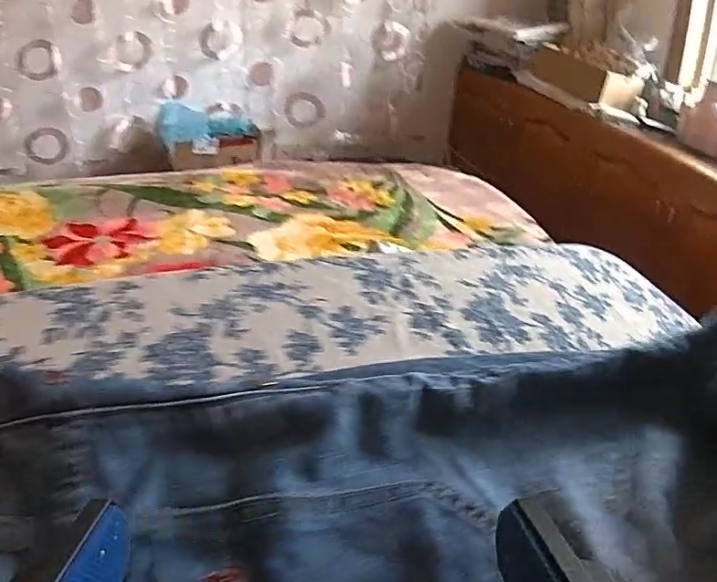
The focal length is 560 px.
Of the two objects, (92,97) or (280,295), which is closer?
(280,295)

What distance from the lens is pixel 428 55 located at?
2.045 m

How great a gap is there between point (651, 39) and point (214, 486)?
6.737ft

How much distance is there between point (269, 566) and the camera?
0.628 ft

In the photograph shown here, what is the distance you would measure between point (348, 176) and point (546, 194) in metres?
0.770

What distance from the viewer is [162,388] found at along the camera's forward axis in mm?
231

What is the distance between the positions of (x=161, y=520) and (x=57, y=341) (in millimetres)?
178

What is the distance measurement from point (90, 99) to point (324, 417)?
1.801 m

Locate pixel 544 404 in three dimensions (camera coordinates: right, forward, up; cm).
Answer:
(10.1, 28.9, -5.8)

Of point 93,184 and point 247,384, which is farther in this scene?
point 93,184

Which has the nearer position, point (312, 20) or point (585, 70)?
point (585, 70)

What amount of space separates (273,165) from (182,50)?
70.3 cm

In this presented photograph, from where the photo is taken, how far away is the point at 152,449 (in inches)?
8.53

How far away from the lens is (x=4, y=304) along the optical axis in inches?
13.71

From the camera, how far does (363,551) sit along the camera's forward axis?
8.02 inches

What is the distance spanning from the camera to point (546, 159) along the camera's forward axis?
1795 millimetres

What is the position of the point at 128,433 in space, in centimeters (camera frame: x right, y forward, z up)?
(-9.5, 21.5, -5.7)

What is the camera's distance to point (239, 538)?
0.199 m

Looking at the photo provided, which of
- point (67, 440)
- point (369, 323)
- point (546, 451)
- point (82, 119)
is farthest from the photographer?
point (82, 119)

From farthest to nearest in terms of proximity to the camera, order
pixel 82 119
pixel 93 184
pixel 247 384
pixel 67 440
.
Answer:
pixel 82 119 → pixel 93 184 → pixel 247 384 → pixel 67 440

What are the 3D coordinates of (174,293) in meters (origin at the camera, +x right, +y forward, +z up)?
(-0.128, 0.384, 0.000)

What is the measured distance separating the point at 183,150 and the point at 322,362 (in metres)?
1.546

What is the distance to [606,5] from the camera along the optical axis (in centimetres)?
178.2
